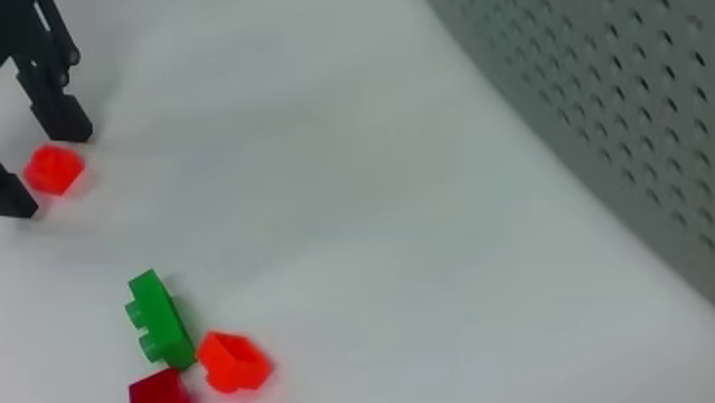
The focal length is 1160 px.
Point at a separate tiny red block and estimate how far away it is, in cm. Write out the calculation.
Pixel: (52, 168)
Opposite edges: (39, 190), (67, 148)
Size in pixels = sqrt((67 - 39)**2 + (190 - 148)**2) = 50 px
Actual size ~ 1.8 cm
Depth = focal length * actual size / size in pixels = 1160 * 1.8 / 50 = 41.8 cm
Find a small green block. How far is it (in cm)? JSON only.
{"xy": [151, 309], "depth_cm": 36.1}
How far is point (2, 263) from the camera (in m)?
0.41
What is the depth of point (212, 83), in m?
0.45
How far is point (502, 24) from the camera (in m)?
0.34
